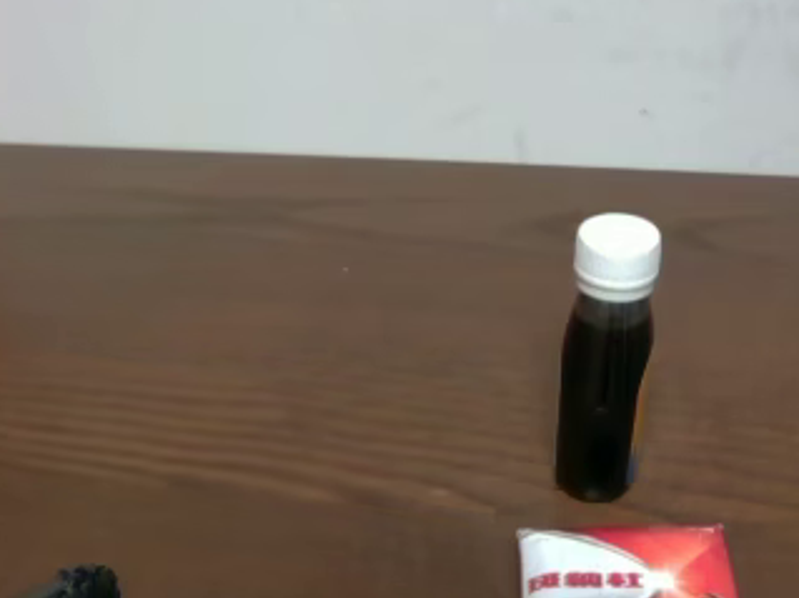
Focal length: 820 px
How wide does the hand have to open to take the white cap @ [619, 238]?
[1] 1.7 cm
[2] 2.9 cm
2

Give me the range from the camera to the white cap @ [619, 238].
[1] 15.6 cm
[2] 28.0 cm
2

